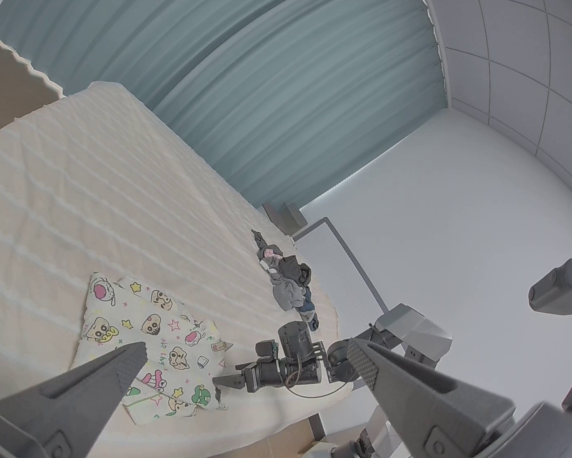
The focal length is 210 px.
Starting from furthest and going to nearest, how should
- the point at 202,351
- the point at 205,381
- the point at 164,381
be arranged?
the point at 202,351, the point at 205,381, the point at 164,381

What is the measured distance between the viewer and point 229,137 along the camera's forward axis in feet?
5.20

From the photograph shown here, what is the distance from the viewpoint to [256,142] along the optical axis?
170.6cm

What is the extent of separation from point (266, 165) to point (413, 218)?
139.1 cm

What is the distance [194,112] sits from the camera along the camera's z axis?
1353 mm

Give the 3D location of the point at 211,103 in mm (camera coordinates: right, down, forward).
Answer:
(-509, -925, 1362)

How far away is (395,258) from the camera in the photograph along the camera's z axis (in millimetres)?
1695

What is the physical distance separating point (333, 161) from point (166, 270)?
2.01m

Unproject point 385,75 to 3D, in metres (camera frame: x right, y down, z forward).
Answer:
(0.973, -1.407, 1.690)

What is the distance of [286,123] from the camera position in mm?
1692

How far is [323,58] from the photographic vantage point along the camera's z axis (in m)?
1.43

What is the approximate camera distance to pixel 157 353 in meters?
0.29

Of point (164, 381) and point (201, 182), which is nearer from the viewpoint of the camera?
point (164, 381)

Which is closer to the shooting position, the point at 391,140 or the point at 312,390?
the point at 312,390

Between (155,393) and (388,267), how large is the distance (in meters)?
1.78

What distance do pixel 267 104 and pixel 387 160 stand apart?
4.718 feet

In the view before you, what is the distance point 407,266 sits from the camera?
5.303ft

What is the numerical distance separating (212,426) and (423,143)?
9.153ft

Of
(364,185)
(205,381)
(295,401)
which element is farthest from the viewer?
(364,185)

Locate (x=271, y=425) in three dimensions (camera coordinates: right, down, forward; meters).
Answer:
(-0.017, 0.541, 0.453)

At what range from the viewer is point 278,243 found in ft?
5.29
